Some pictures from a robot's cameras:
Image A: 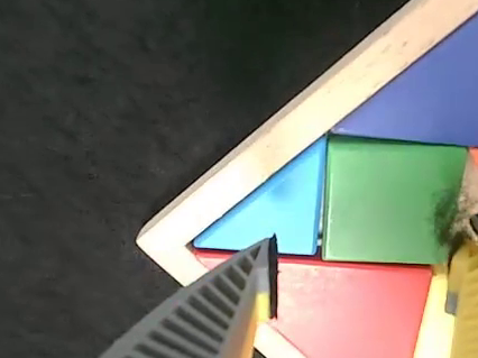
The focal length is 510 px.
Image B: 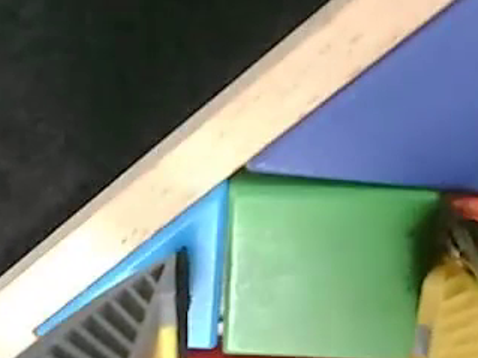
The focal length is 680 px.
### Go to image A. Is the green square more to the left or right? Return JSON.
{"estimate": "right"}

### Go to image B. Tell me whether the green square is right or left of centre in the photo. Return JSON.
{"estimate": "right"}

